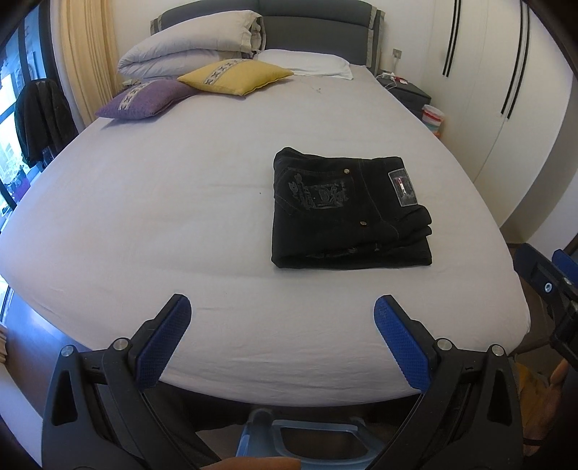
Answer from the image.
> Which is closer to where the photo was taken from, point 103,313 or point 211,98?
Point 103,313 is in front.
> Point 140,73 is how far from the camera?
Estimated at 102.0 centimetres.
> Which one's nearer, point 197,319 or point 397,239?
Point 197,319, I think.
